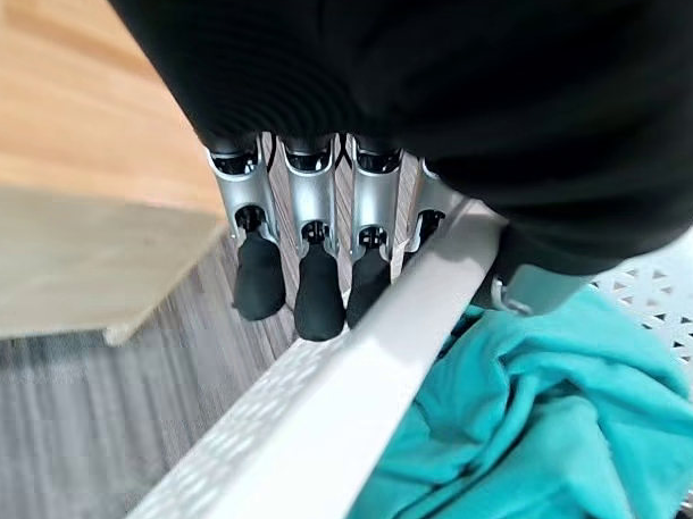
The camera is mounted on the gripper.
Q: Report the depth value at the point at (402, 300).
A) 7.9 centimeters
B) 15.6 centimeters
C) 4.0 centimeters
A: A
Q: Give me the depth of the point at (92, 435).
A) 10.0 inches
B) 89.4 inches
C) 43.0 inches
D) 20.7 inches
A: D
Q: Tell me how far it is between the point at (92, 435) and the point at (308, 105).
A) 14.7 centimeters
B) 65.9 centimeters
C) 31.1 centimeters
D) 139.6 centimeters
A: B
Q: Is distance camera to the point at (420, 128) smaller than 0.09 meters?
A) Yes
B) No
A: A
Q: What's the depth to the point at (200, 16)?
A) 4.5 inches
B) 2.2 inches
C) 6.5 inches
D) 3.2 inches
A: B
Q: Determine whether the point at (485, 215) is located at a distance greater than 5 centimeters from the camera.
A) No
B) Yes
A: B
